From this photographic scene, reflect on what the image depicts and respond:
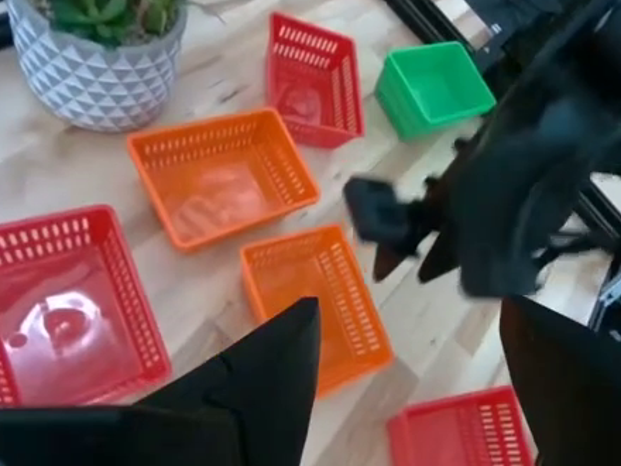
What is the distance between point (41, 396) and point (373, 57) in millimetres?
589

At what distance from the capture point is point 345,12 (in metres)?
0.705

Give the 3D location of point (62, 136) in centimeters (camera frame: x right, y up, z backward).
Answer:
(-23.4, 9.2, -46.8)

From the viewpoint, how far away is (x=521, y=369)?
8.9 cm

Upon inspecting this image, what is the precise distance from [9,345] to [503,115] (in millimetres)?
401

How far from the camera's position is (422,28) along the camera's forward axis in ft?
2.474

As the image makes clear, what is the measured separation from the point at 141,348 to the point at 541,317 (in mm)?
380

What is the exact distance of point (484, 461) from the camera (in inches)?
19.59

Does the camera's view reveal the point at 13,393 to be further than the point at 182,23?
No

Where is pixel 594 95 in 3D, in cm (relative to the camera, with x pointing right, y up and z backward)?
(15.1, 7.3, -22.5)

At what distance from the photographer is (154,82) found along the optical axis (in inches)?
17.24

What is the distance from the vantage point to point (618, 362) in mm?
65

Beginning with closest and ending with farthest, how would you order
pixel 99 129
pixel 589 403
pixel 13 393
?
pixel 589 403 → pixel 13 393 → pixel 99 129

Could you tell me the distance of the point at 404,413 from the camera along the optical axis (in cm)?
45.5

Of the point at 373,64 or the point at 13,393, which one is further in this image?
the point at 373,64

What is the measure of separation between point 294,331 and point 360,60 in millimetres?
659

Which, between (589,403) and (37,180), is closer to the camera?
(589,403)

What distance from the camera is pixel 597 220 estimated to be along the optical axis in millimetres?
756

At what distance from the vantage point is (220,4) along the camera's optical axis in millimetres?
608

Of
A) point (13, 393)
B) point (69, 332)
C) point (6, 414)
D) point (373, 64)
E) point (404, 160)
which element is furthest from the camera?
point (373, 64)

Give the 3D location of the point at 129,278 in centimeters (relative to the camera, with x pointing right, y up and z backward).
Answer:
(-14.8, -3.8, -39.8)

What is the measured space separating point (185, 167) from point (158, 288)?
135mm

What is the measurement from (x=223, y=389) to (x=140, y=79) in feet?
1.350
